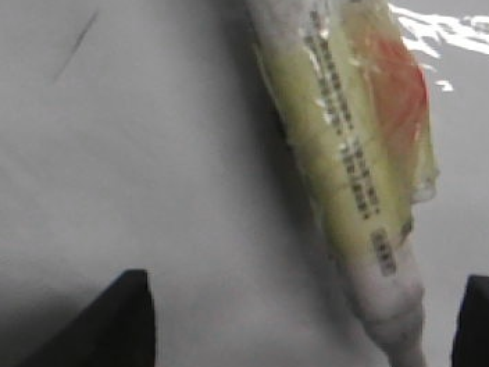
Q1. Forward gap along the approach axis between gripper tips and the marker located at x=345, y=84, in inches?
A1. About 0.8 inches along the axis.

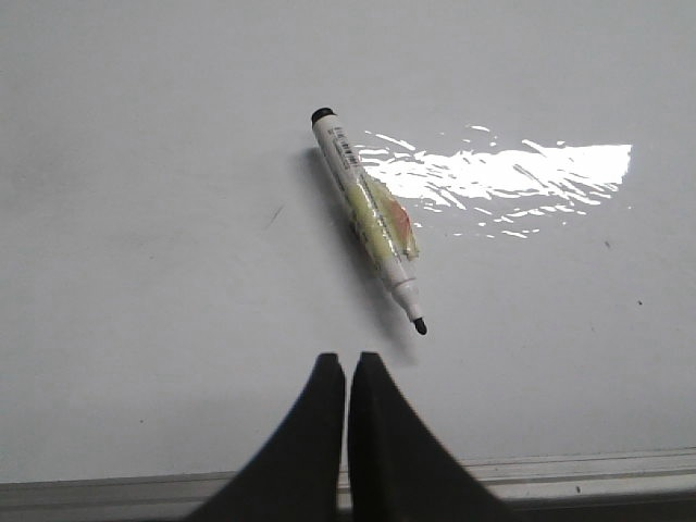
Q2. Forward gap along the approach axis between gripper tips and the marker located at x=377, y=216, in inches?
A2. About 6.0 inches along the axis.

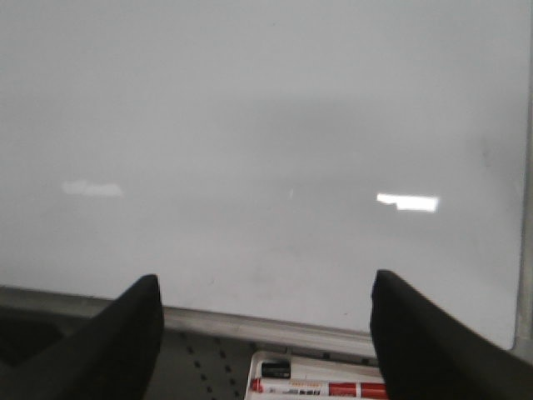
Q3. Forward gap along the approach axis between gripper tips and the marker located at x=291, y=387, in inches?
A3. About 9.1 inches along the axis.

